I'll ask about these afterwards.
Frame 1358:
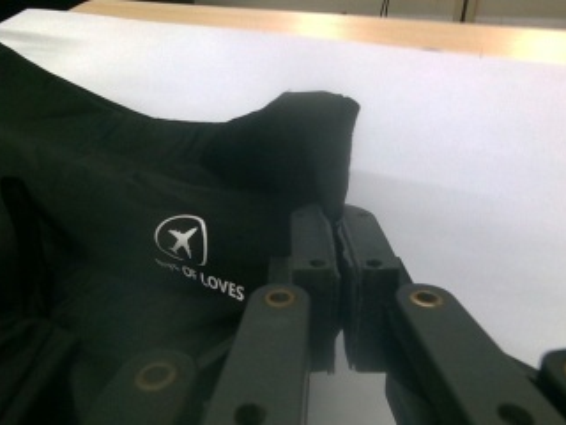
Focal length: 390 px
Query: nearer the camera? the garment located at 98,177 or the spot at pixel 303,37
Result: garment located at 98,177
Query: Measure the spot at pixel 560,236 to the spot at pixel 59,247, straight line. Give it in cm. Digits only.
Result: 23.6
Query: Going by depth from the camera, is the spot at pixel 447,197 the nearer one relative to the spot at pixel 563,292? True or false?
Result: False
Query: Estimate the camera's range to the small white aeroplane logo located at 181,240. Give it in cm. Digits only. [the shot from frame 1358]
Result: 15.9
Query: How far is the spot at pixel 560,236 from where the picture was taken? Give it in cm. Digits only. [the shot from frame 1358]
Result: 17.2
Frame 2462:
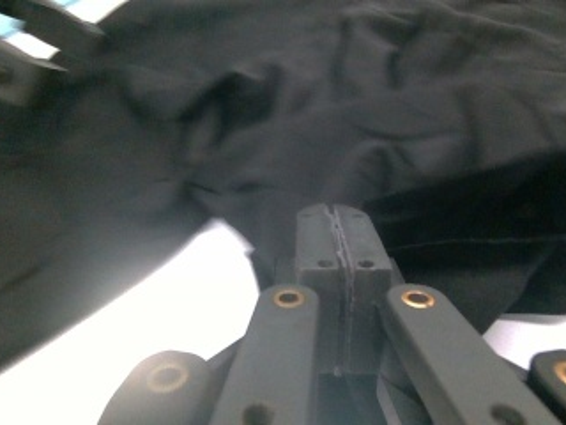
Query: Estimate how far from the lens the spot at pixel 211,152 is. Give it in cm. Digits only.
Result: 17.8
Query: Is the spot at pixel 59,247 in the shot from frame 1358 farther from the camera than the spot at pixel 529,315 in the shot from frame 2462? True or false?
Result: True
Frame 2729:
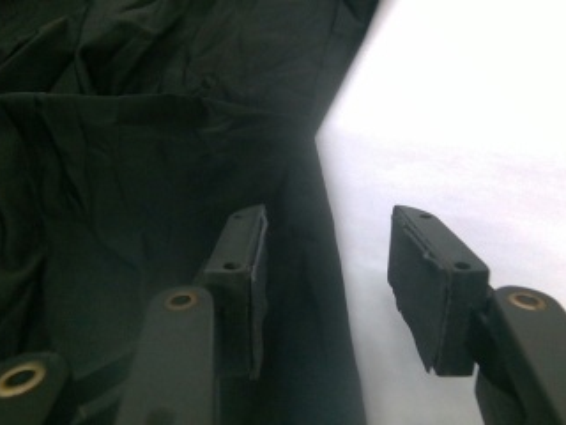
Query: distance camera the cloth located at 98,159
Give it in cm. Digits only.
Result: 18.0
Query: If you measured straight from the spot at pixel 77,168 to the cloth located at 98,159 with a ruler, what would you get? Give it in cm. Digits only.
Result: 1.1
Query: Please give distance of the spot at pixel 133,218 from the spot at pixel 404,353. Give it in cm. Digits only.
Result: 11.8
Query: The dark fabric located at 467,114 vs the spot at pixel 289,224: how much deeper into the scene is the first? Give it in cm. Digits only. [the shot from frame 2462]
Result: 3.2
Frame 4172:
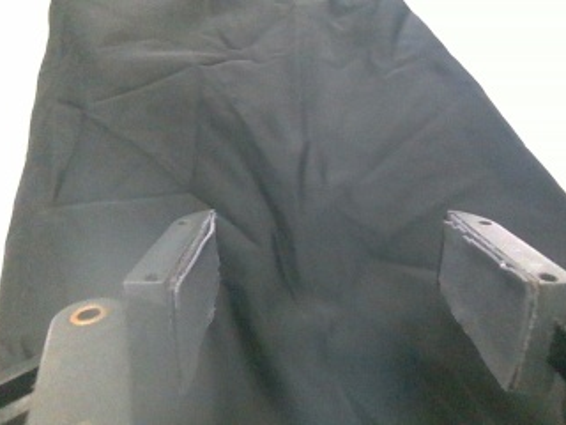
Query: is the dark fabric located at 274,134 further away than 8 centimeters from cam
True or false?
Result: True
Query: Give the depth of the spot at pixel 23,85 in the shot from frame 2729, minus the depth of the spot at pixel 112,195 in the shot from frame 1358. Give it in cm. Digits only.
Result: 3.6
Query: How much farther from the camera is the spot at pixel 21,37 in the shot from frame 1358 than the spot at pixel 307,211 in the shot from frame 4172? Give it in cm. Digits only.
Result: 30.4
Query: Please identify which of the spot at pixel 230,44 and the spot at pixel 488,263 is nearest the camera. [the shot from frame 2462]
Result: spot at pixel 488,263
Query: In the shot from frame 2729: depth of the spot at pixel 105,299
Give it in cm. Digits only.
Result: 14.3
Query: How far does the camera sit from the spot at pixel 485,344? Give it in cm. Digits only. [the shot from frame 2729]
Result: 6.6
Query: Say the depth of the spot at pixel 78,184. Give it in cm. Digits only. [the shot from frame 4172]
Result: 17.8
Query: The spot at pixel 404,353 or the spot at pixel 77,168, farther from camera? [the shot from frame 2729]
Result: spot at pixel 77,168
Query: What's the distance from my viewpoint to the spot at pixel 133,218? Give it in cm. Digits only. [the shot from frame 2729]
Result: 16.4
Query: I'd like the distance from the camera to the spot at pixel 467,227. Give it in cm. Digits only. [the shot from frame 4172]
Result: 9.2
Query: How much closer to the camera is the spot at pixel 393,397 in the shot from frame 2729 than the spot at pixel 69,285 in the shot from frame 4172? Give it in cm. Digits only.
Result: 5.1
